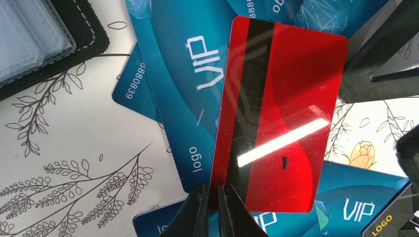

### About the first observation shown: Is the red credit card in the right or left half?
right

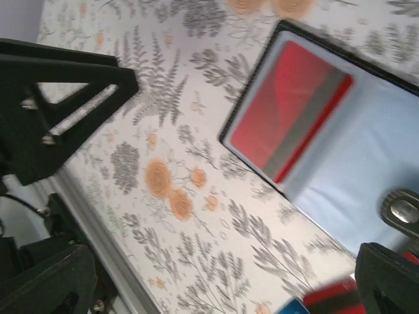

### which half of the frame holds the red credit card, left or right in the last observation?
right

